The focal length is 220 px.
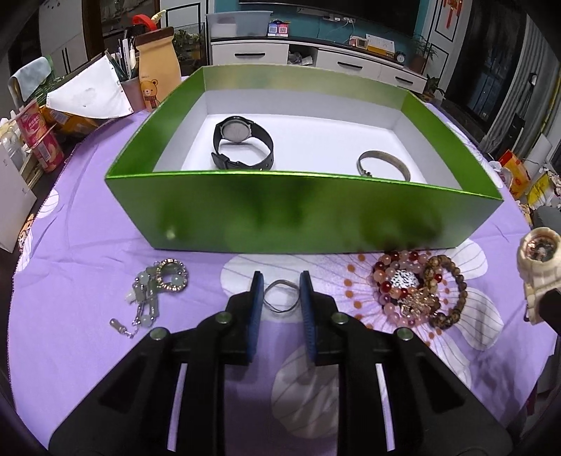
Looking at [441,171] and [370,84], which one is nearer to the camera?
[441,171]

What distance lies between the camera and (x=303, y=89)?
23.0cm

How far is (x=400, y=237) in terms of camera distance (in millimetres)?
135

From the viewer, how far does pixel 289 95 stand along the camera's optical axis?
0.237 meters

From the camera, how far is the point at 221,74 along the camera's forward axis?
208 mm

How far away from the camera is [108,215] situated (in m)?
0.152

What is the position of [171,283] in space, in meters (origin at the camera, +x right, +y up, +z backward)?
(-0.071, -0.040, -0.124)

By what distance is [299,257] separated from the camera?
0.147 metres

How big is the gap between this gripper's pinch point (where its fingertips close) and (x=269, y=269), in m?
0.013

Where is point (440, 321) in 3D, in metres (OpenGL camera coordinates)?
(0.117, -0.073, -0.113)

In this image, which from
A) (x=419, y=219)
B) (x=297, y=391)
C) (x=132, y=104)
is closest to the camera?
(x=297, y=391)

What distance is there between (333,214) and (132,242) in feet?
0.489

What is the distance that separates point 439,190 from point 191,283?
0.162 m

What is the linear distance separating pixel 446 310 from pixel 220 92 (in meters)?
0.332

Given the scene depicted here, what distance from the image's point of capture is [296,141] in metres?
0.226

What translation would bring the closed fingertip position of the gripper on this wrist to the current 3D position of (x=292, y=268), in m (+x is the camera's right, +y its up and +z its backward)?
(0.008, 0.004, -0.012)

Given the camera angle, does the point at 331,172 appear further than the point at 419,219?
Yes

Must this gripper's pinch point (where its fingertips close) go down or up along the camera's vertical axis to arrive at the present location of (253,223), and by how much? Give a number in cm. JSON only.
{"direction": "up", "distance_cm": 3.4}

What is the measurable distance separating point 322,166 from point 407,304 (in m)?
0.146

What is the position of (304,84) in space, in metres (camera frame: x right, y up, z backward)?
(0.029, 0.169, -0.224)

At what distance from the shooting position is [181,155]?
18.6cm

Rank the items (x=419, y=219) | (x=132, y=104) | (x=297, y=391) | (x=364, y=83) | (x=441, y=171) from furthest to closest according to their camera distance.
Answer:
(x=132, y=104)
(x=364, y=83)
(x=441, y=171)
(x=419, y=219)
(x=297, y=391)

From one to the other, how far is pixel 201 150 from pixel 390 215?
0.188 meters

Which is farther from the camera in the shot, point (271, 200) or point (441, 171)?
point (441, 171)

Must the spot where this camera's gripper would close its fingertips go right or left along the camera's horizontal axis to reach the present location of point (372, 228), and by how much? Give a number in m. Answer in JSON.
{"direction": "right", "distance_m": 0.057}

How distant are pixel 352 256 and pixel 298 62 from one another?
1.857 meters

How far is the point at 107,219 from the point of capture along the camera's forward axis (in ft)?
0.491
